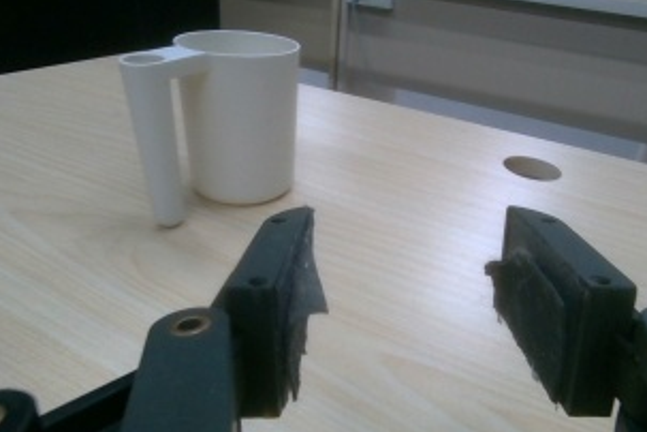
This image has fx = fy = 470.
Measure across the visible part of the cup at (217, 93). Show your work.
True size ≈ 11.3 cm
Edges: (204, 33), (243, 205)
Size in pixels = √((243 − 204)² + (205 − 33)²) = 176 px
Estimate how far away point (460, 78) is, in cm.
161.2
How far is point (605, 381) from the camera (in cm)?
7.4
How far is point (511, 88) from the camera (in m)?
1.563
